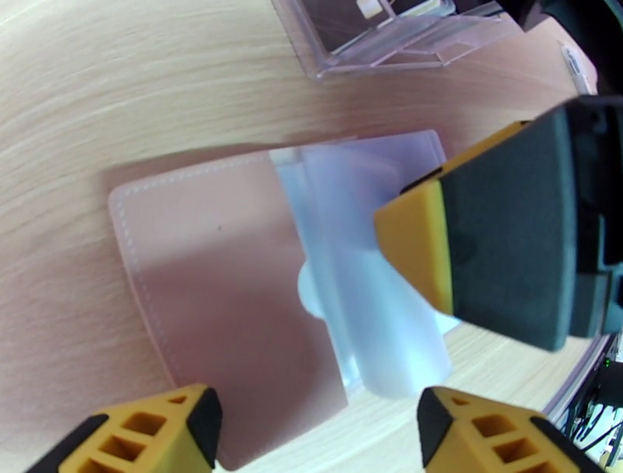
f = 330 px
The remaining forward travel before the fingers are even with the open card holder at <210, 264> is 3 cm.
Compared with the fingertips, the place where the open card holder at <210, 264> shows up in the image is higher.
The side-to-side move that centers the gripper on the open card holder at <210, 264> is 4 cm to the left.
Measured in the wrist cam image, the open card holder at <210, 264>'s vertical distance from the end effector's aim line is 3 cm up.
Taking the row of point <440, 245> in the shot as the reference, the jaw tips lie below it.
